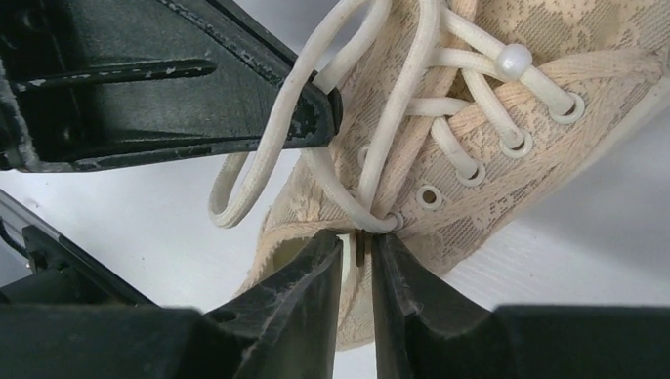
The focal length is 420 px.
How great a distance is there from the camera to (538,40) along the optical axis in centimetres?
12.2

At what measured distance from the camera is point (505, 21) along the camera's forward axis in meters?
0.13

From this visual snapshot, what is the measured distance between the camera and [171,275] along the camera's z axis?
1.186 ft

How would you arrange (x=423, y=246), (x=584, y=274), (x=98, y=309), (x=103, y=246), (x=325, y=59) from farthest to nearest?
(x=103, y=246), (x=325, y=59), (x=584, y=274), (x=423, y=246), (x=98, y=309)

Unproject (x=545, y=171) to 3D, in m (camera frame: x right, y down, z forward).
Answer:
(0.062, -0.005, 0.119)

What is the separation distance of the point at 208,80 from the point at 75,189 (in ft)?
1.21

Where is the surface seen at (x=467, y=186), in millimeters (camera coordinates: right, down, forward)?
(42, -1, 129)

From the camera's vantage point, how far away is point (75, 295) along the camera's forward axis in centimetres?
44.7

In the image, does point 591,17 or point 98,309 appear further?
point 591,17

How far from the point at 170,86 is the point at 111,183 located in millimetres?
290

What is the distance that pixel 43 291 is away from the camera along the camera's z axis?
0.43 m

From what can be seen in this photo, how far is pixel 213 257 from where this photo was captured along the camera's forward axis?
1.039ft

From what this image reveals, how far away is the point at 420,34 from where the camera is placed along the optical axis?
11.9cm

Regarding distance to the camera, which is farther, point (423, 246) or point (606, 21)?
point (423, 246)

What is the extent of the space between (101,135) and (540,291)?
0.18 m

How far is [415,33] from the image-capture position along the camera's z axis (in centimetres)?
13.0

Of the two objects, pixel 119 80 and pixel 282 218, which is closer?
pixel 119 80

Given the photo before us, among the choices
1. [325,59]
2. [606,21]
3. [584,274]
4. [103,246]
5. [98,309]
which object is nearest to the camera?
[98,309]

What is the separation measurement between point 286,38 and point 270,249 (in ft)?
0.38

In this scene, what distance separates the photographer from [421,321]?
70 mm

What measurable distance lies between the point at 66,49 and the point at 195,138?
0.04 m

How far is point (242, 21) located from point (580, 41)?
0.320 ft

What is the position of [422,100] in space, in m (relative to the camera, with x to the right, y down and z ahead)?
(0.027, -0.027, 0.126)
